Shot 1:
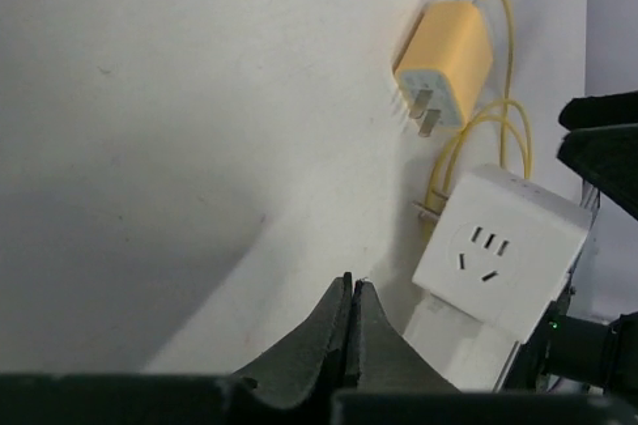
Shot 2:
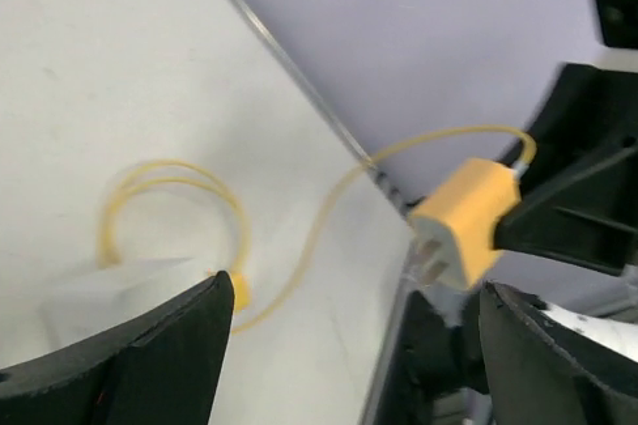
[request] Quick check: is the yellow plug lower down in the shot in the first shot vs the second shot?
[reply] no
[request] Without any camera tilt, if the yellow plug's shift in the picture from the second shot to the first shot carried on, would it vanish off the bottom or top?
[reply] top
